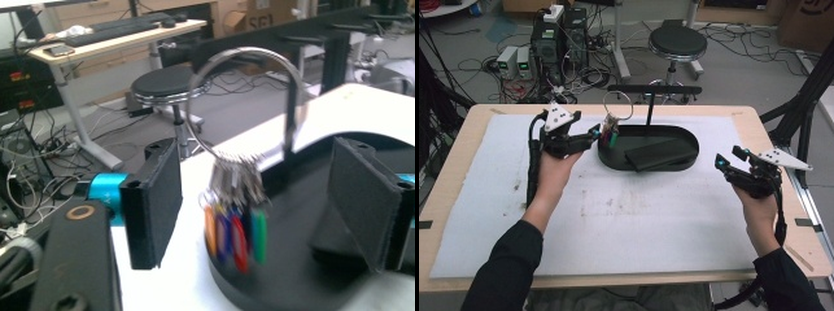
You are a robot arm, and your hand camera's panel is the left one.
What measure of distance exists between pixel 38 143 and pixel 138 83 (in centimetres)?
112.4

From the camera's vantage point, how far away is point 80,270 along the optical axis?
5.4 cm

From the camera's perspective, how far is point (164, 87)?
103.8 centimetres

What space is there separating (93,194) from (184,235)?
0.234 meters

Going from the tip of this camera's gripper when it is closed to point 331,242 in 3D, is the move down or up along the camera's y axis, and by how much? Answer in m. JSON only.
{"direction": "down", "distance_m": 0.068}

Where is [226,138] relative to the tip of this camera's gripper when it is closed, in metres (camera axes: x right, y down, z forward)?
(0.094, -0.109, 1.538)

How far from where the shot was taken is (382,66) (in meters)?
1.702

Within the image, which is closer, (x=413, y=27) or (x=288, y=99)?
(x=288, y=99)

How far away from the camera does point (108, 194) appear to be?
3.30 inches

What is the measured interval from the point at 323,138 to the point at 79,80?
4.934 ft

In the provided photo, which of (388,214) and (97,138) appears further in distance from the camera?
(97,138)

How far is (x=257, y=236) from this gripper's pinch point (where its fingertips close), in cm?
13.7

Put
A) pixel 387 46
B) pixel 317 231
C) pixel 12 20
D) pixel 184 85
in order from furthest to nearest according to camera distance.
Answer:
pixel 387 46
pixel 12 20
pixel 184 85
pixel 317 231

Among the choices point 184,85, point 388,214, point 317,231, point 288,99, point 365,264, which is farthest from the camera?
point 184,85

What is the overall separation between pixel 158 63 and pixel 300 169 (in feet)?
5.196

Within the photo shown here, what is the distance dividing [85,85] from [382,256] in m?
1.718

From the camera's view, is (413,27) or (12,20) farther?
(413,27)

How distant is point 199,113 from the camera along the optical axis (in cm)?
197.7

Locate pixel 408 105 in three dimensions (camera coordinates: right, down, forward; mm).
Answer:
(386, -96, 505)

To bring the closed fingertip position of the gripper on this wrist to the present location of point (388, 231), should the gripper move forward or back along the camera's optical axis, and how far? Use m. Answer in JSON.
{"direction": "back", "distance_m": 0.041}

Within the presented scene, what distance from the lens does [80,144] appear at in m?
1.701

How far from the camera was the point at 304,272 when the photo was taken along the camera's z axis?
0.249 m

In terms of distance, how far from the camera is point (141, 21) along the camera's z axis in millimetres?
1504

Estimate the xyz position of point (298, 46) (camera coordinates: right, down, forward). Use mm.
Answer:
(80, -96, 238)

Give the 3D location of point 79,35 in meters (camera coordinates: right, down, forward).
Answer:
(-0.580, -0.548, 1.322)

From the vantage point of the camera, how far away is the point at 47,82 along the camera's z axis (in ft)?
7.374

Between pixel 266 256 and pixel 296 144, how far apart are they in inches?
8.83
